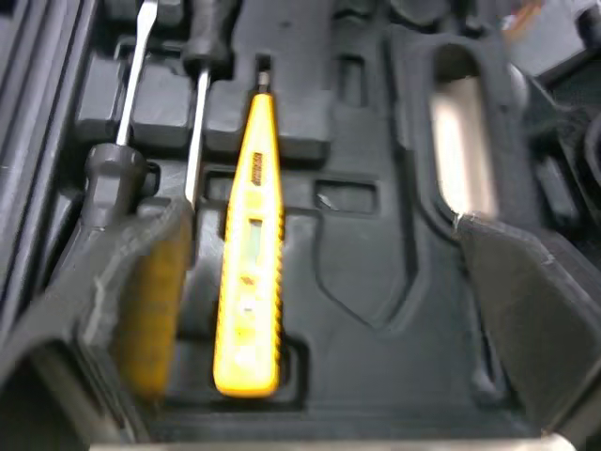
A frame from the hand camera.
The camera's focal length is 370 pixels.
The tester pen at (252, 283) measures 2.1 centimetres across.
